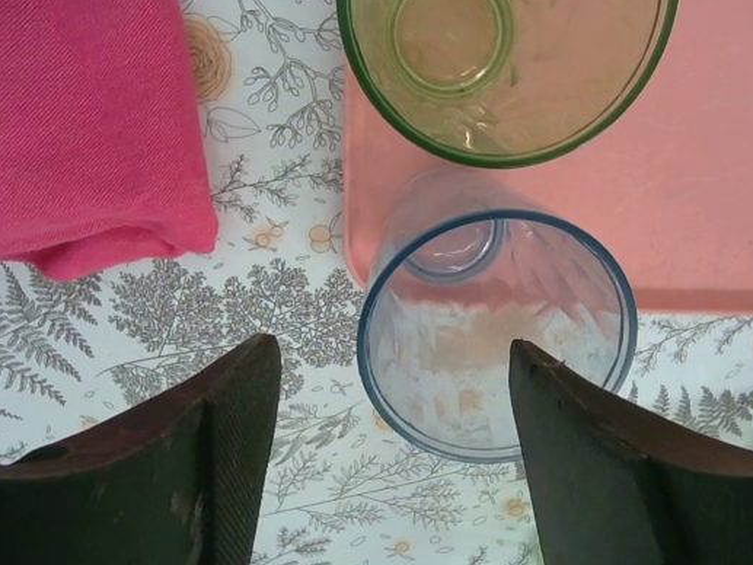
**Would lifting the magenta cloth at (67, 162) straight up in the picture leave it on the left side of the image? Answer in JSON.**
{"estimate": "yes"}

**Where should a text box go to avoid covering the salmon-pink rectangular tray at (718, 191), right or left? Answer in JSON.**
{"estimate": "left"}

